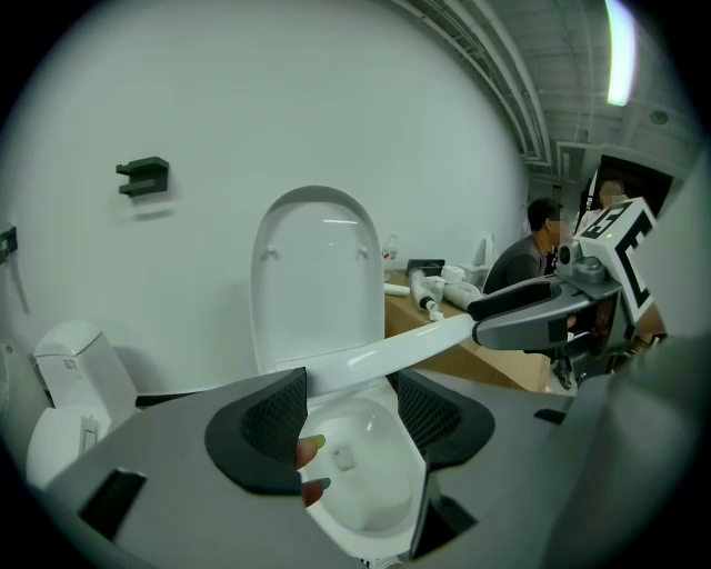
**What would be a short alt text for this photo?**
Robot grippers in front of an open toilet

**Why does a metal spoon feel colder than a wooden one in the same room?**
Metal conducts heat away from your hand faster than wood does.

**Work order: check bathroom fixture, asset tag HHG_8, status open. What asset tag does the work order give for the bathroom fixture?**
HHG_8

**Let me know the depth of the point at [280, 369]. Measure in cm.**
42.7 centimeters

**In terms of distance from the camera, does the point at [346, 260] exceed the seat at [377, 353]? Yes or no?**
yes

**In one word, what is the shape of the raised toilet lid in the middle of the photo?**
Oval

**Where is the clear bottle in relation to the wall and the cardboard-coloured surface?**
The clear bottle is on the cardboard-coloured surface, next to the wall.

